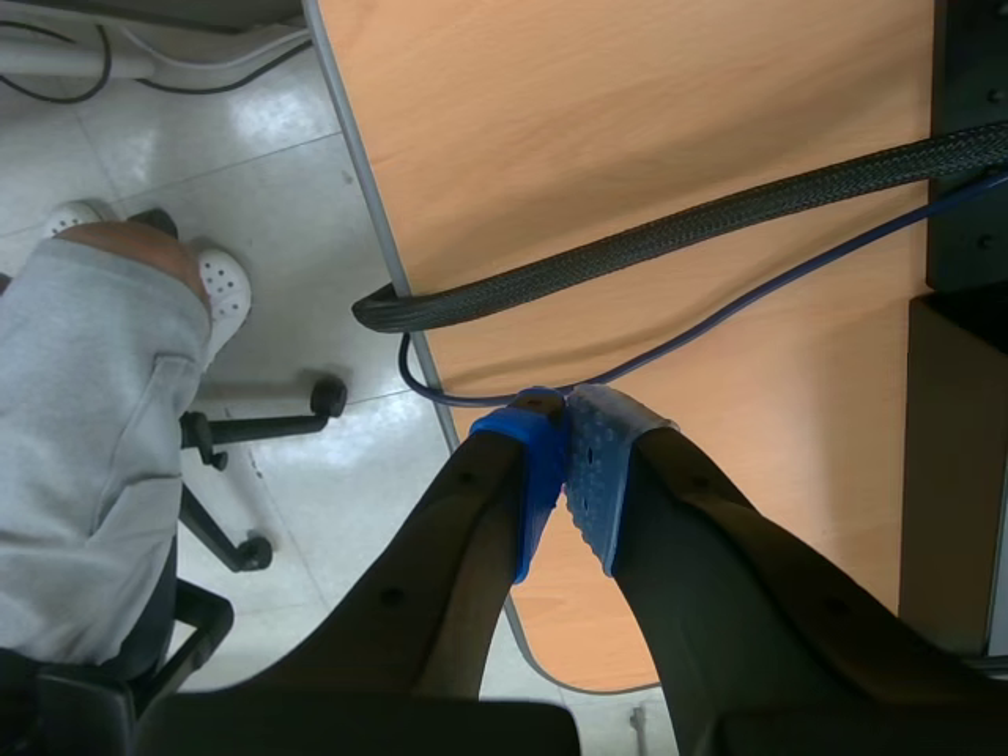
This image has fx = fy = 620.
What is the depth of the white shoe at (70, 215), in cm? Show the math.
Actual span: about 7.9 cm
Opposite edges: (44, 224), (95, 208)
Apparent span = sqrt((95 - 44)^2 + (224 - 208)^2) = 53 px
Distance from the camera = focal length * actual span / apparent span = 620 * 7.9 / 53 = 92.4 cm
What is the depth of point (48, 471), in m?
0.56
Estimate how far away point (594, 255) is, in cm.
26.1
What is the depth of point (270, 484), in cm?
123.5
